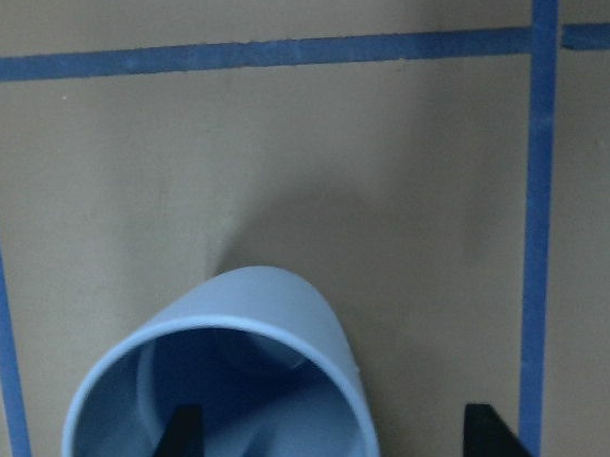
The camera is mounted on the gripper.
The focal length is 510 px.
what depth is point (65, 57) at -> 209 mm.
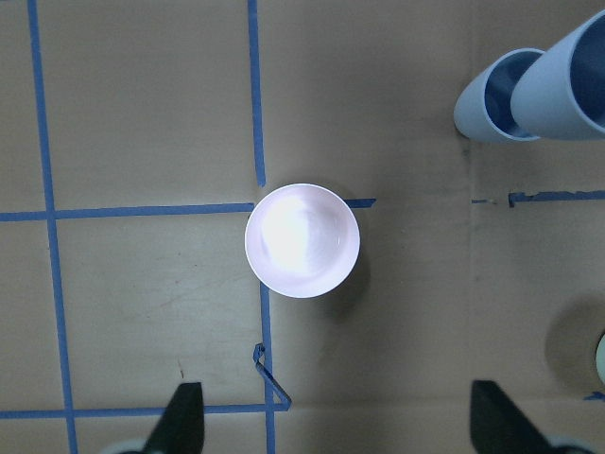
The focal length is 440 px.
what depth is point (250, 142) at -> 486 mm.
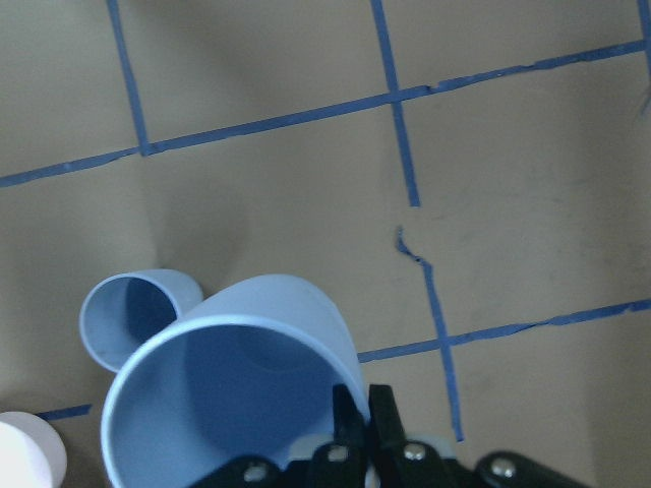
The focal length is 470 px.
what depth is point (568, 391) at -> 452 mm.
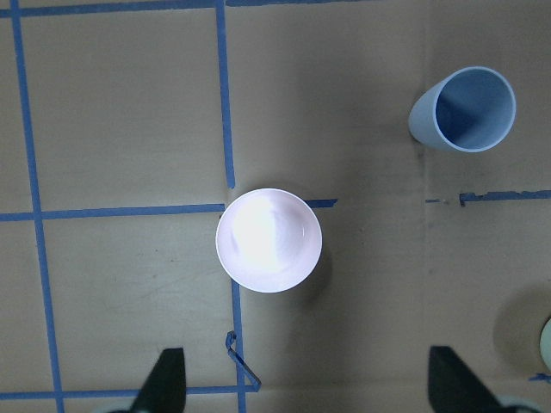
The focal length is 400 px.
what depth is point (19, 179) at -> 484 mm.
